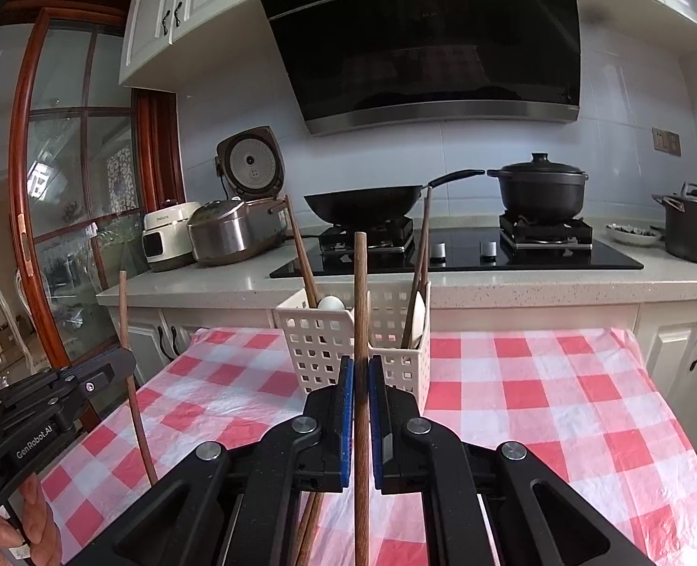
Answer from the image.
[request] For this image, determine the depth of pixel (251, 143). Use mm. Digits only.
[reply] 967
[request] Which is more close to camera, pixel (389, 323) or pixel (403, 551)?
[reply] pixel (403, 551)
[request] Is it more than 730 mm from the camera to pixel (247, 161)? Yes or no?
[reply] Yes.
